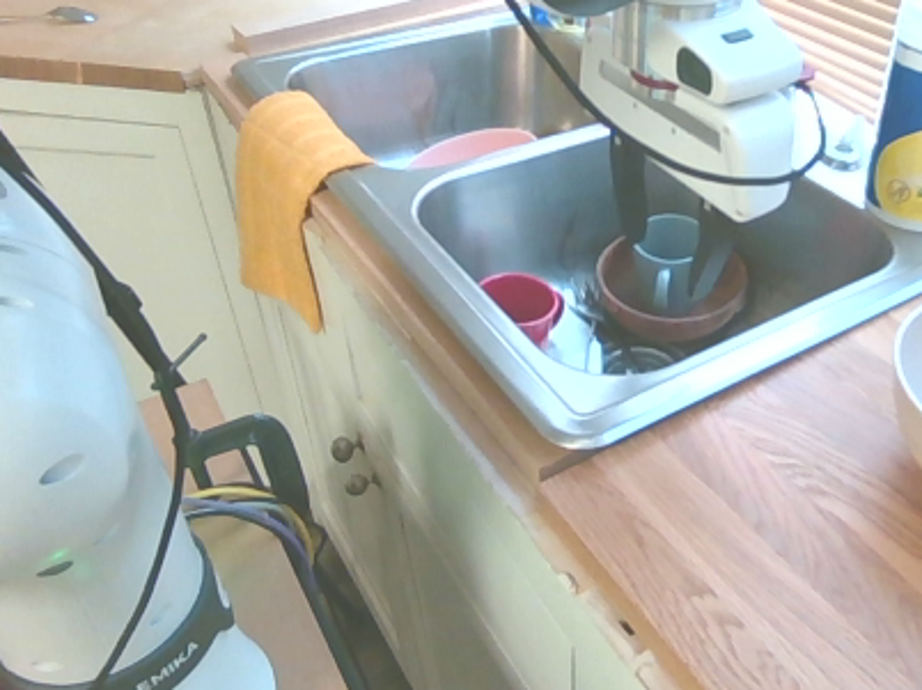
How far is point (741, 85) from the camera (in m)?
0.52
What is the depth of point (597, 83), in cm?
66.1
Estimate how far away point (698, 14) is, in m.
0.53
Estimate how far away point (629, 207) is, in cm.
69.8
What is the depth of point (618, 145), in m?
0.68
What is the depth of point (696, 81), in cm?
53.0
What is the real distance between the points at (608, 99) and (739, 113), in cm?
15.0
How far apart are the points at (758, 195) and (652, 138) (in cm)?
10.2
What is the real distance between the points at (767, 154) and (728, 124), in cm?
3.2
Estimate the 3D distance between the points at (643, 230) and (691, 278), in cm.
8.5
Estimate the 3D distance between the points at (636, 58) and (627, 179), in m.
0.14
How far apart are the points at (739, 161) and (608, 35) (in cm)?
15.5
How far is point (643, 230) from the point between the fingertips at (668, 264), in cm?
4.1
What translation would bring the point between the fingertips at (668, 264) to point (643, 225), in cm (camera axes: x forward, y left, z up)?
2.1, 1.8, 3.2
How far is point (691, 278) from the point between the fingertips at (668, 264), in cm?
4.8
